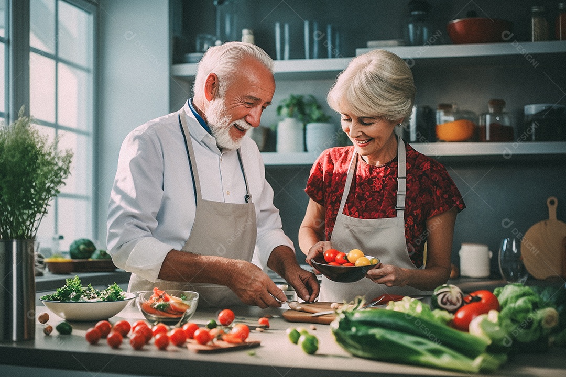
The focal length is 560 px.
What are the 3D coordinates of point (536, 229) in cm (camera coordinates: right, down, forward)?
(143, 23, 312)

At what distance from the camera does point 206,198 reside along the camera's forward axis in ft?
6.17

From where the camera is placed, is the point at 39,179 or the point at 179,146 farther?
the point at 179,146

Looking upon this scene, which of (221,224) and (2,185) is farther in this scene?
(221,224)

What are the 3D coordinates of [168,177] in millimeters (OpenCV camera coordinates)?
(-371, -35, 1799)

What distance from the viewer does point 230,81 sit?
6.14ft

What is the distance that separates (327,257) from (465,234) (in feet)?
6.08

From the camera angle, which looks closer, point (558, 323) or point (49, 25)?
point (558, 323)

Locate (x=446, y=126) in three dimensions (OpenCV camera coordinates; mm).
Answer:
(895, -337, 3045)

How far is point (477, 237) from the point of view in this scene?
11.1 ft

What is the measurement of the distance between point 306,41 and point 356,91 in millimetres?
1507

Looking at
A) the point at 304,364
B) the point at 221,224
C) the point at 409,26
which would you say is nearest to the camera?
the point at 304,364

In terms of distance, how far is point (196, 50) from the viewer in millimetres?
3500

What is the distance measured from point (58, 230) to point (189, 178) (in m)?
1.86

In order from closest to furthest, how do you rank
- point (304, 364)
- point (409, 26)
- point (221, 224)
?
point (304, 364) < point (221, 224) < point (409, 26)

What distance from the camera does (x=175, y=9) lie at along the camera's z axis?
139 inches

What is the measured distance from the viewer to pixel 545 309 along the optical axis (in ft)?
3.85

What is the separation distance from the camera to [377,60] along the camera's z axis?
2.00m

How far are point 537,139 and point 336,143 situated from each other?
1089 mm

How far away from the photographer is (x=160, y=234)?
1.78 m

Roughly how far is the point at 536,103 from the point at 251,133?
5.64 ft

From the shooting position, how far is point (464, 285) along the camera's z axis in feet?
9.35

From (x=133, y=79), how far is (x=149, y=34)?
0.30 metres
